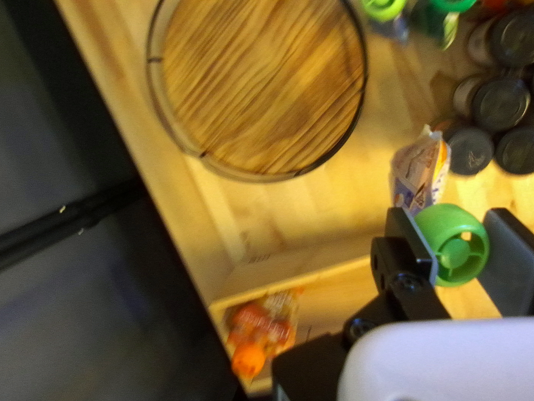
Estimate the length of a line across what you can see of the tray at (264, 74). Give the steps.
True size ≈ 24.6 cm
Opposite edges: (151, 91), (365, 91)
Size in pixels = 365 − 151 = 214 px
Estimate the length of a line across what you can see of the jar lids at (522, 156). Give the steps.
True size ≈ 4.1 cm
Opposite edges: (522, 126), (522, 174)
Size in pixels = 174 − 126 = 48 px
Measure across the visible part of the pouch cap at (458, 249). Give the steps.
True size ≈ 3.1 cm
Opposite edges: (443, 203), (469, 281)
Size in pixels = √((469 − 443)² + (281 − 203)²) = 82 px
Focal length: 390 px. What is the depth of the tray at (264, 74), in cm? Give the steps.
Distance from the camera = focal length × true size ÷ size in pixels = 390 × 24.6 ÷ 214 = 44.8 cm
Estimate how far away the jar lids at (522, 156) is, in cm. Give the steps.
Distance from the camera = focal length × true size ÷ size in pixels = 390 × 4.1 ÷ 48 = 33.3 cm
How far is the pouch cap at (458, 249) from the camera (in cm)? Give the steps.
Distance from the camera = focal length × true size ÷ size in pixels = 390 × 3.1 ÷ 82 = 14.7 cm
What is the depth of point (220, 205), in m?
0.52
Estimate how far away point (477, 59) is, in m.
0.37
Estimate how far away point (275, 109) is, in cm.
43.7
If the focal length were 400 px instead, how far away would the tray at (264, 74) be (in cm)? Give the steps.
Distance from the camera = focal length × true size ÷ size in pixels = 400 × 24.6 ÷ 214 = 46.0 cm
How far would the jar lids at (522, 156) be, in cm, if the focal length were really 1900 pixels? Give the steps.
Distance from the camera = focal length × true size ÷ size in pixels = 1900 × 4.1 ÷ 48 = 162.3 cm
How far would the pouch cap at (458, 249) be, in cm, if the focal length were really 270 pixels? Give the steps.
Distance from the camera = focal length × true size ÷ size in pixels = 270 × 3.1 ÷ 82 = 10.2 cm
